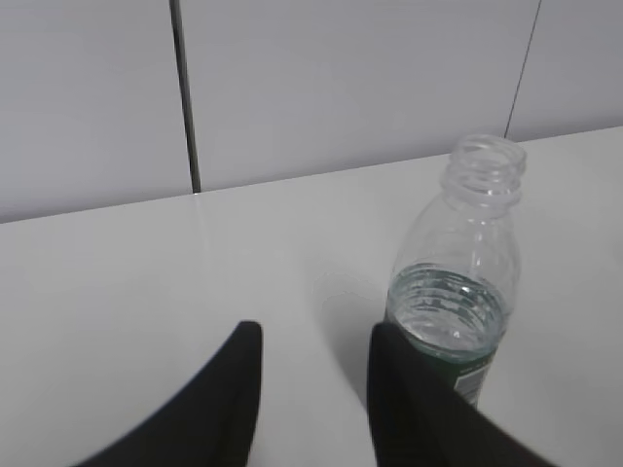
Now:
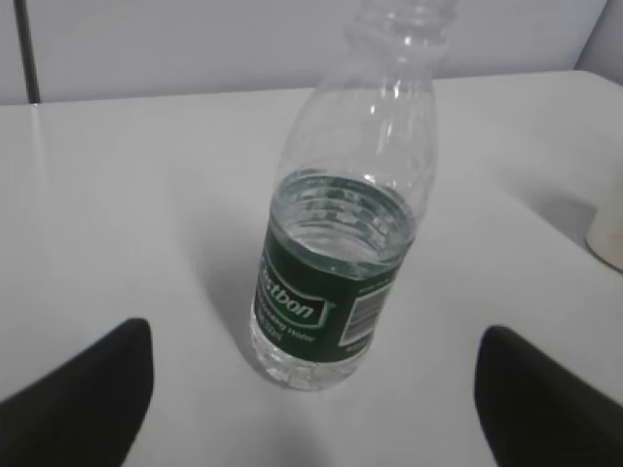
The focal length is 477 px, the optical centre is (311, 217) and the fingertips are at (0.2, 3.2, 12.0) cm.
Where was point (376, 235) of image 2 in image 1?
[475, 320]
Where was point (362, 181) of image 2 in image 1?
[462, 274]
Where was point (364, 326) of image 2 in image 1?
[467, 398]
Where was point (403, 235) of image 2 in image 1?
[498, 325]
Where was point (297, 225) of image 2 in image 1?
[407, 311]
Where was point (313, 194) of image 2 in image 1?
[420, 284]
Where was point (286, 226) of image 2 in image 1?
[398, 313]
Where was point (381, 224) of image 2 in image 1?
[479, 311]
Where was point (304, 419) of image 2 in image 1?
out of view
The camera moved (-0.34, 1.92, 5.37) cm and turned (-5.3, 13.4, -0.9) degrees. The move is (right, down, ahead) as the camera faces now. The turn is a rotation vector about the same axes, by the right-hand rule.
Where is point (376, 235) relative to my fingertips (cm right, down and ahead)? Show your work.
Same point in image 1: (475, 320)
Lens distortion: small
Without the rotation = (475, 320) rotated by (5.3, -13.4, 0.9) degrees = (355, 272)
Parallax in y = 272 - 235 = 37 px
Pixels from centre = 272 - 217 = 55 px
Depth = (focal length * move down - pixels from centre * move ahead) / parallax = (477 * 1.92 - 55 * 5.37) / 37 = (915.84 - 295.35) / 37 = 620.49 / 37 = 16.8 cm
Right of the camera = (x - centre x) * depth / focal length = (376 - 311) * 16.8 / 477 = 2.3 cm
Down from the camera = (y - centre y) * depth / focal length = (235 - 217) * 16.8 / 477 = 0.6 cm
Offset = (right, down, depth) - fingertips = (2.3, 0.6, 16.8) - (0.2, 3.2, 12.0) = (2.1, -2.6, 4.8) cm
Is that point where the fingertips would close? no
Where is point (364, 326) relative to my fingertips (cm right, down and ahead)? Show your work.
Same point in image 1: (467, 398)
Lens distortion: small, but the parallax is too slight for a reliable depth
Depth by eye ~ 19.5 cm
Right of the camera = (x - centre x) * depth / focal length = (364 - 311) * 19.5 / 477 = 2.2 cm
Down from the camera = (y - centre y) * depth / focal length = (326 - 217) * 19.5 / 477 = 4.5 cm
Offset = (right, down, depth) - fingertips = (2.2, 4.5, 19.5) - (0.2, 3.2, 12.0) = (2.0, 1.3, 7.5) cm
Is that point where the fingertips would close? no
